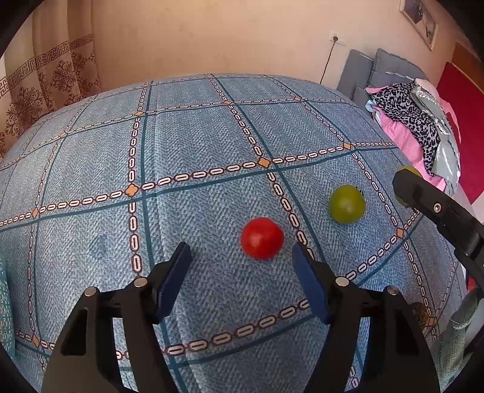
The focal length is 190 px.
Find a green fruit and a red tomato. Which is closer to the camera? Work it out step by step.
Green fruit: at (347, 201), depth: about 13.7 cm
Red tomato: at (261, 238), depth: about 11.4 cm
Compare the depths: 11.4 < 13.7
Closer to the camera: red tomato
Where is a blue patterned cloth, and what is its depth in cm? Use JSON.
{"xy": [125, 173], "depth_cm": 15.1}
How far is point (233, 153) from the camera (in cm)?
18.1
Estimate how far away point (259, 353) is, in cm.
8.9
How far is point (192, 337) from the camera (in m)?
0.090
